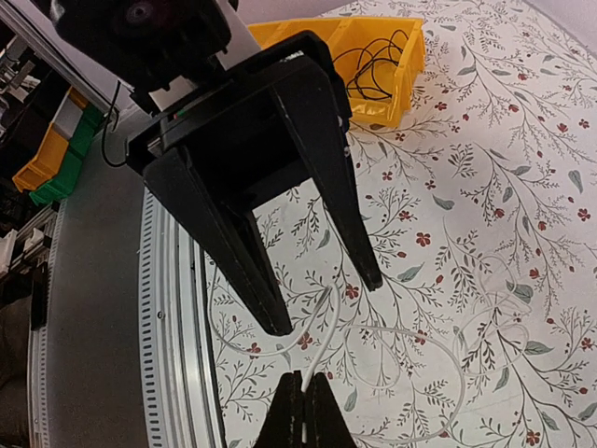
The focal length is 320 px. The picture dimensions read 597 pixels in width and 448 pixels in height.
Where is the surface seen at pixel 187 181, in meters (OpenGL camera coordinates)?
(-0.040, 0.015, -0.109)

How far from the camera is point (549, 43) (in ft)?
1.18

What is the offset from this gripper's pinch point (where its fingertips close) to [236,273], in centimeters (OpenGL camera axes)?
(-2.3, 3.5, -1.2)

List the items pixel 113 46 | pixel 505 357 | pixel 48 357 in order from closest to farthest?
pixel 113 46, pixel 505 357, pixel 48 357

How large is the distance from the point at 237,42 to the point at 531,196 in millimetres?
342

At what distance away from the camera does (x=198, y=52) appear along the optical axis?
0.271 ft

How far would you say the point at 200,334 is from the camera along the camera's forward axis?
378mm

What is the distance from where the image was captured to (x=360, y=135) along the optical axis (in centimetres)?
41.7

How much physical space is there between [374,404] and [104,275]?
0.49 metres

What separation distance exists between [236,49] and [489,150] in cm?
33.9

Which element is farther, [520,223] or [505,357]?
[520,223]

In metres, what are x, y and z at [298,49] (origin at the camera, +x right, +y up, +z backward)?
(-0.001, 0.073, -0.121)

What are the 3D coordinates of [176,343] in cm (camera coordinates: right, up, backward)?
(-16.5, -16.2, -38.3)

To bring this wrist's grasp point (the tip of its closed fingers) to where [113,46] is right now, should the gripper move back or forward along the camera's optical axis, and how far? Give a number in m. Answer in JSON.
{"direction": "back", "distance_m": 0.027}

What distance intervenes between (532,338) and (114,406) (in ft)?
1.83

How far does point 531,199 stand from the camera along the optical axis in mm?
293

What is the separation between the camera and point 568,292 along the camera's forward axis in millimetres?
238

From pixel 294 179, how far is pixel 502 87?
394mm

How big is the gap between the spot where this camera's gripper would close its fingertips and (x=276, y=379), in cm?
25.7

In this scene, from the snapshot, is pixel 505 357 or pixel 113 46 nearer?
pixel 113 46

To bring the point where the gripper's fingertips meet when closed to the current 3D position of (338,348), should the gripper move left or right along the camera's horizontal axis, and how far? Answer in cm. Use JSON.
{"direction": "right", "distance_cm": 3.8}

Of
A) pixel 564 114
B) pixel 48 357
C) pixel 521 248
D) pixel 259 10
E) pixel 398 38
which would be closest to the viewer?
pixel 521 248

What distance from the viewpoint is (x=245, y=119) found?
118 millimetres

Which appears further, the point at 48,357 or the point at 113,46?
the point at 48,357

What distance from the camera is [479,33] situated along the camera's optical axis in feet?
1.38

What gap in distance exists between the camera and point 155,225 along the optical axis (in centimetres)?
49.5

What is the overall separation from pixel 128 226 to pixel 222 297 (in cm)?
27.0
